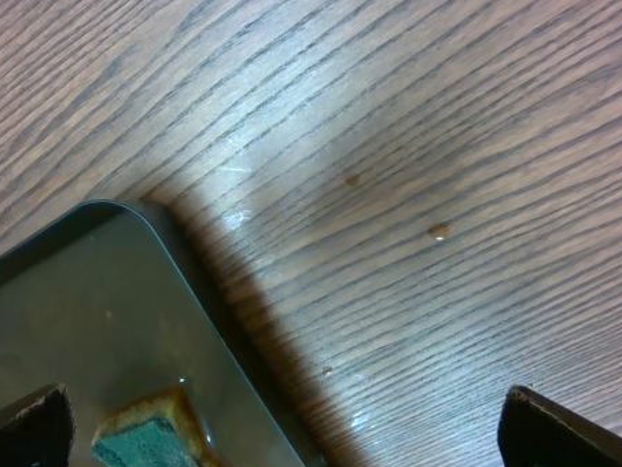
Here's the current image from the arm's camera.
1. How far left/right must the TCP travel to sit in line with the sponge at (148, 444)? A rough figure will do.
Around 7 centimeters to the left.
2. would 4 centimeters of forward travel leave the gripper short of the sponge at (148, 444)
yes
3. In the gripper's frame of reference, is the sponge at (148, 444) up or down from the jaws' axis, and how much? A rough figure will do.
That's 12 centimeters down, gripper frame.
